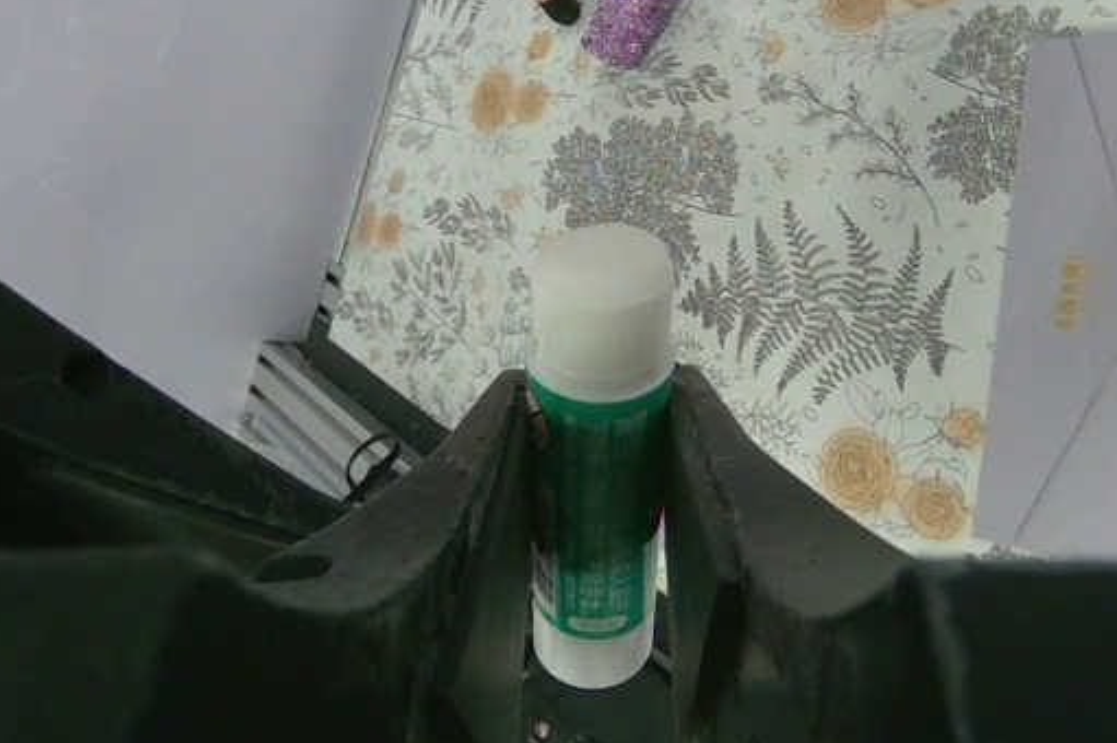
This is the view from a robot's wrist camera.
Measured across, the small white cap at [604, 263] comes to 0.7 inches.
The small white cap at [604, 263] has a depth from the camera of 4.5 inches.
